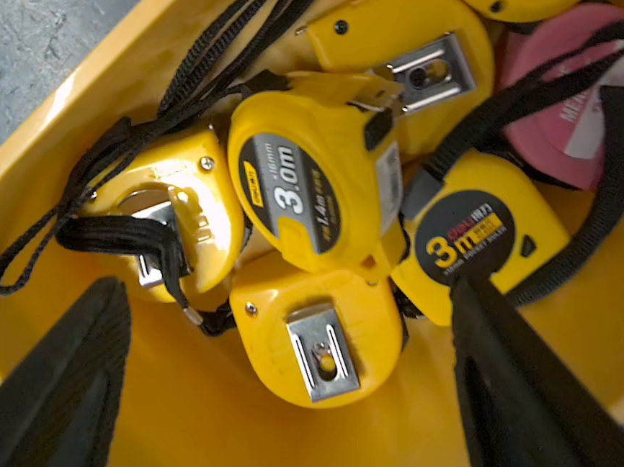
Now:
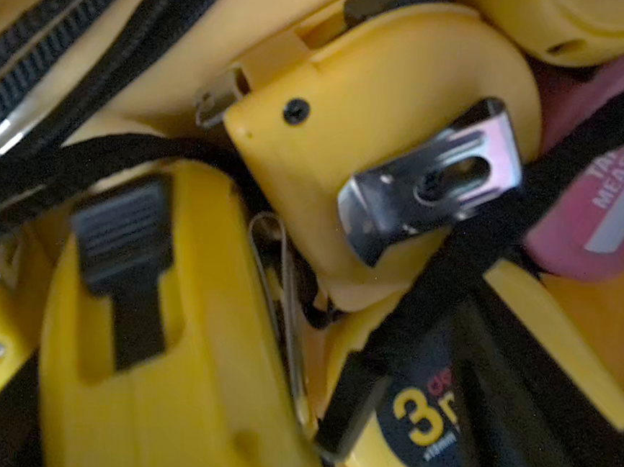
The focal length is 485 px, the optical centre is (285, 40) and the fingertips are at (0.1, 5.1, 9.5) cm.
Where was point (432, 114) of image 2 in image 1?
[417, 36]
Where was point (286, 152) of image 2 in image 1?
[337, 49]
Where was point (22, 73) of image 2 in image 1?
[226, 36]
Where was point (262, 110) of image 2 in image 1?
[324, 25]
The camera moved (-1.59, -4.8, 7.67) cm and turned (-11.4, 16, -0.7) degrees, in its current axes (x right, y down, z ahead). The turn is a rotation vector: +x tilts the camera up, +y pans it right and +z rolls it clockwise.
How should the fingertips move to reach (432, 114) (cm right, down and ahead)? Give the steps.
Match in image 1: (417, 36)
Lens distortion: small
With the camera's turn undone = (417, 36) rotated by (11.4, -16, 0.7) degrees = (280, -60)
Disparity in y = -60 - 114 = -174 px
Pixels from centre = -60 - 40 = -100 px
Depth = (focal length * move down - pixels from centre * move ahead) / disparity = (485 * (-4.8) - (-100) * 7.67) / (-174) = (-2328 - (-767)) / (-174) = -1561 / (-174) = 9.0 cm
Right of the camera = (x - centre x) * depth / focal length = (432 - 285) * 9.0 / 485 = 2.7 cm
Down from the camera = (y - centre y) * depth / focal length = (114 - 40) * 9.0 / 485 = 1.4 cm
From the fingertips = (right, down, depth) - fingertips = (2.7, 1.4, 9.0) - (0.1, 5.1, 9.5) = (2.6, -3.7, -0.5) cm
Would closing now pinch that exact spot? no
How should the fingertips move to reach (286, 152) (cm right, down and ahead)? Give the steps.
Match in image 1: (337, 49)
Lens distortion: small
With the camera's turn undone = (337, 49) rotated by (11.4, -16, 0.7) degrees = (200, -50)
Disparity in y = -50 - 152 = -202 px
Pixels from centre = -50 - 40 = -90 px
Depth = (focal length * move down - pixels from centre * move ahead) / disparity = (485 * (-4.8) - (-90) * 7.67) / (-202) = (-2328 - (-690.3)) / (-202) = -1637.7 / (-202) = 8.1 cm
Right of the camera = (x - centre x) * depth / focal length = (286 - 285) * 8.1 / 485 = 0.0 cm
Down from the camera = (y - centre y) * depth / focal length = (152 - 40) * 8.1 / 485 = 1.9 cm
From the fingertips = (right, down, depth) - fingertips = (0.0, 1.9, 8.1) - (0.1, 5.1, 9.5) = (-0.1, -3.2, -1.4) cm
Would closing now pinch that exact spot? no
